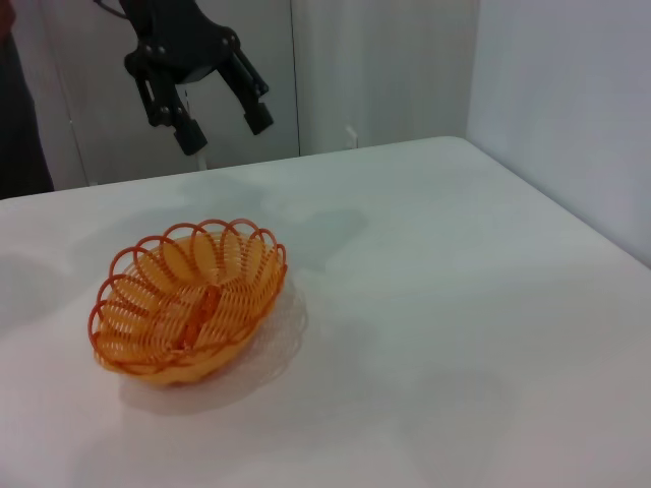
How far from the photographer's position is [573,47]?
0.63 m

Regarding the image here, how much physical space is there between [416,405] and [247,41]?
4.606 ft

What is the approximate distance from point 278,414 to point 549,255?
322mm

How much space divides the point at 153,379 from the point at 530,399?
26.4cm

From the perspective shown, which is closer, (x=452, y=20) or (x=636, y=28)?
(x=636, y=28)

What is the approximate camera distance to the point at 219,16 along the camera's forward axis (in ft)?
5.23

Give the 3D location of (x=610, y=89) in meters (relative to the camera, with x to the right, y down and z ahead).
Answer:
(0.265, -0.149, 0.593)

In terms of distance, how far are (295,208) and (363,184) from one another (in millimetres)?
100

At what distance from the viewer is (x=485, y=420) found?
1.395 ft

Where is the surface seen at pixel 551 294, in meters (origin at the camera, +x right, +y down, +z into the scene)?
(0.194, 0.043, 0.549)

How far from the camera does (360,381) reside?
1.495ft

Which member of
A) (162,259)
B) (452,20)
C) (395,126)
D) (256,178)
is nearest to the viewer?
(162,259)

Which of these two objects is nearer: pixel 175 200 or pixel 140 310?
pixel 140 310

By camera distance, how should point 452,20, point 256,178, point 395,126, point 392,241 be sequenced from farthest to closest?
point 395,126 → point 452,20 → point 256,178 → point 392,241

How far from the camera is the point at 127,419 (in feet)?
1.39

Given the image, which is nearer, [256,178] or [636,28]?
[636,28]

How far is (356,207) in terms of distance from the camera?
26.85 inches

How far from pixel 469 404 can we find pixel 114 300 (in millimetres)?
270

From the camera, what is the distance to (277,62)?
1.70 meters

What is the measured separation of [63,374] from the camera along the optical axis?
46.0cm

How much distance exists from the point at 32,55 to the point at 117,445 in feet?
4.62

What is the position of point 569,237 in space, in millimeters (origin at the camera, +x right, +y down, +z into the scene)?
(241, -9, 633)

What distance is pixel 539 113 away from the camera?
697 mm
